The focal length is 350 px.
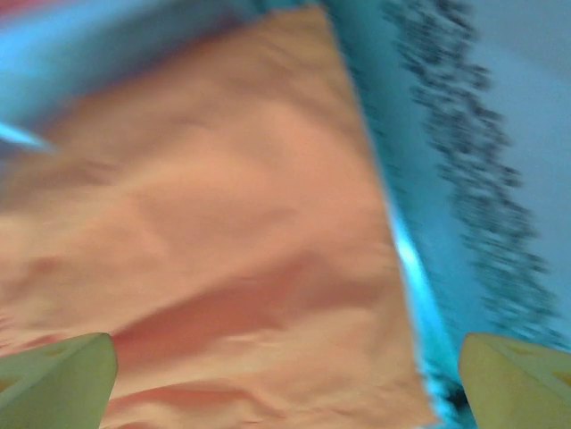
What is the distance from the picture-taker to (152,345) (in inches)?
7.27

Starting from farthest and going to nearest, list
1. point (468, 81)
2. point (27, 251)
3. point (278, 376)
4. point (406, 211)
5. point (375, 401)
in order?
1. point (406, 211)
2. point (375, 401)
3. point (278, 376)
4. point (468, 81)
5. point (27, 251)

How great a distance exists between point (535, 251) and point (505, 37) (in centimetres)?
12.2

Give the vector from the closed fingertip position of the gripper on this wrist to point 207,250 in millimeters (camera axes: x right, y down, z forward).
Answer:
(-45, -17, 104)

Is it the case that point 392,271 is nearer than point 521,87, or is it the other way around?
point 521,87

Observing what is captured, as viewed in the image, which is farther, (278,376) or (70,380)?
(278,376)

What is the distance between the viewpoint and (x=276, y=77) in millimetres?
190

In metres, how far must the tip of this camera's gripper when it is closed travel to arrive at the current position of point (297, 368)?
0.14

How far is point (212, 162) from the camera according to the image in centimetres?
18.5

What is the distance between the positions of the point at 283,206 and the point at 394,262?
9.4cm

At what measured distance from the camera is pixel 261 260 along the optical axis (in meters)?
0.22

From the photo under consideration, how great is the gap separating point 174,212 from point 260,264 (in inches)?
2.51

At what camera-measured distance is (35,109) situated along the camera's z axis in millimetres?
234

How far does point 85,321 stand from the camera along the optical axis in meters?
0.17

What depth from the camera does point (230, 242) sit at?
0.20 metres

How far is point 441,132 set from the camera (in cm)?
23.6

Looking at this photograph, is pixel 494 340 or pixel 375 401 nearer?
pixel 494 340

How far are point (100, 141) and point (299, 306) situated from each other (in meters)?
0.14

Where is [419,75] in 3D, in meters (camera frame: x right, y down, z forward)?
(0.088, -0.093, 0.228)

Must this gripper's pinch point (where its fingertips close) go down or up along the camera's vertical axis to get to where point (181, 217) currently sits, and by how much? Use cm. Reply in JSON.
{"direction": "up", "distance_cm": 3.6}

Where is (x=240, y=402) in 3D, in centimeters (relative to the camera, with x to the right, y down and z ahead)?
(-2.8, 11.4, 21.6)

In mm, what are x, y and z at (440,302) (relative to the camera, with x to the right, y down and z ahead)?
(161, 87, 363)

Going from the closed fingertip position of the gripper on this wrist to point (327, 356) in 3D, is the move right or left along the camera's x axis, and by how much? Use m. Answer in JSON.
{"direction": "right", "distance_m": 0.027}

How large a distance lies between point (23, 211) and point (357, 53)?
0.25 m

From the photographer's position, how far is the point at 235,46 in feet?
0.62

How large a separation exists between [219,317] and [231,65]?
137 millimetres

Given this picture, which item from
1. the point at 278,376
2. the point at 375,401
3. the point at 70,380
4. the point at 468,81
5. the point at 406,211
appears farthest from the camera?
the point at 406,211
